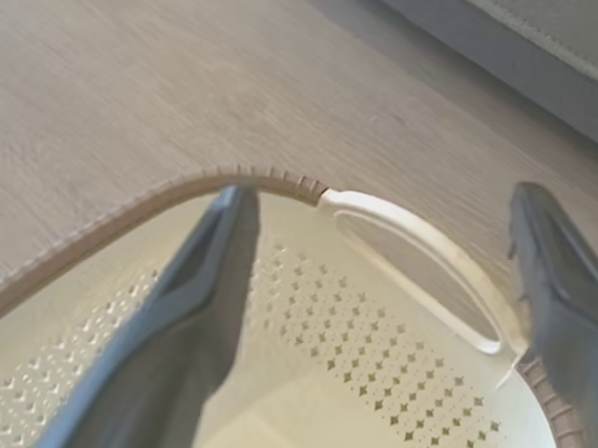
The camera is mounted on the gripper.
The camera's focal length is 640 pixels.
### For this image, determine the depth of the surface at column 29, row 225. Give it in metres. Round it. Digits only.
0.46

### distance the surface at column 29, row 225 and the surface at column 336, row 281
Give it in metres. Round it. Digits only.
0.23

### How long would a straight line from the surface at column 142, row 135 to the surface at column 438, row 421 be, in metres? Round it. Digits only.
0.30

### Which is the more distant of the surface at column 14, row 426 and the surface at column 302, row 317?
surface at column 302, row 317

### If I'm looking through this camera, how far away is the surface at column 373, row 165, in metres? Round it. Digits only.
0.51

